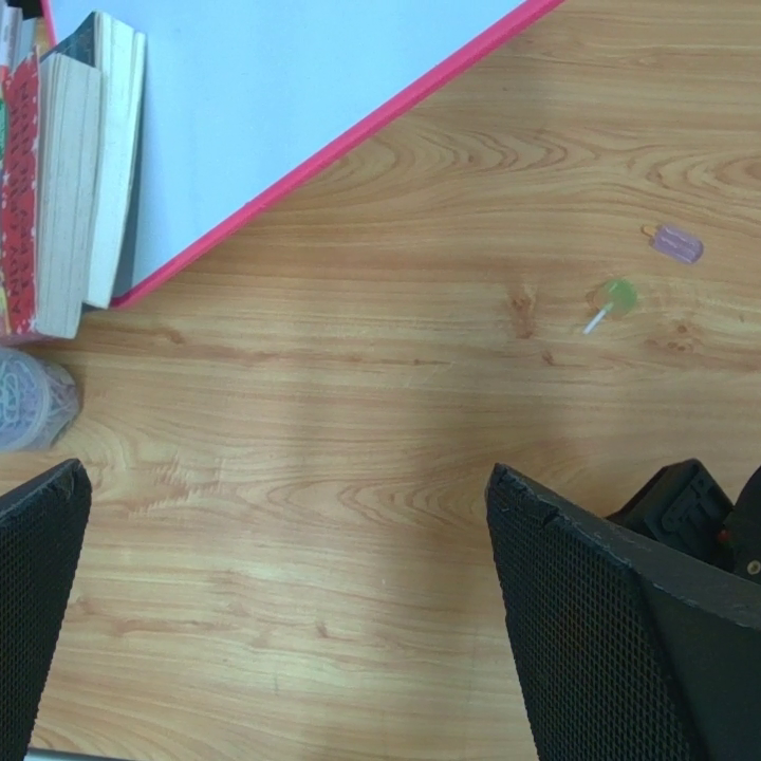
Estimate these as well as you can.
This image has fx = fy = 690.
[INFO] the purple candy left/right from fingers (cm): right by 22.6
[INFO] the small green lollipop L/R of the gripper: right
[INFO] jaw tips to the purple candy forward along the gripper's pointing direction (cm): 24.4
